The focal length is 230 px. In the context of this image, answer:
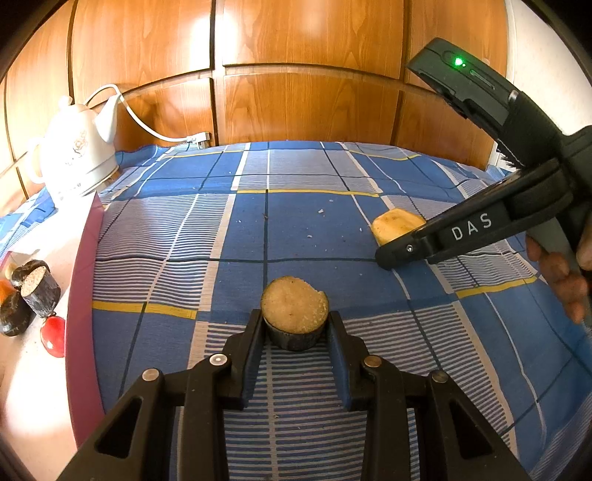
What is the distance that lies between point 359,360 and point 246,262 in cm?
10.5

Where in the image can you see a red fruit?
(53, 337)

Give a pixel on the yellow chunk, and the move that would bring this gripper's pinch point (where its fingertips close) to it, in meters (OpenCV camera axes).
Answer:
[396, 226], offset (0.078, -0.059, 0.030)

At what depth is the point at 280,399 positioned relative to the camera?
0.090 meters

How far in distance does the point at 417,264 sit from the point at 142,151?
0.529m

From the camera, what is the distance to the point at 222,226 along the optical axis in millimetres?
190

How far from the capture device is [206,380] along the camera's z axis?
6.2cm

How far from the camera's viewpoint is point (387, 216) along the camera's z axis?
6.80 inches

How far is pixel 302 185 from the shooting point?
0.254 meters

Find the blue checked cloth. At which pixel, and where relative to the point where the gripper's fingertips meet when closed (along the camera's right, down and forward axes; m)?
(303, 222), offset (0.009, -0.066, 0.068)

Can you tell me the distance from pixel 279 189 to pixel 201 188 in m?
0.092

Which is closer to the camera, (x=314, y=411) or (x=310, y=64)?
(x=314, y=411)

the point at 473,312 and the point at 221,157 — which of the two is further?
the point at 221,157

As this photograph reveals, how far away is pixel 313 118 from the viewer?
1.301 ft

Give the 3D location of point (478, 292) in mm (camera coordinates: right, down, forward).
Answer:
(151, 28, 140)

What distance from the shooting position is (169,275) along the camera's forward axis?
0.142 meters

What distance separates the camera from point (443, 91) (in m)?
0.069

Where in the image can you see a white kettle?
[76,155]

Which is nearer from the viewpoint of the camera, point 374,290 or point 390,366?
point 390,366

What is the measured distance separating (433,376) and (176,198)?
26.6cm

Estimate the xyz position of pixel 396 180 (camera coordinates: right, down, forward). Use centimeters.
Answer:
(14.5, -11.1, 28.8)
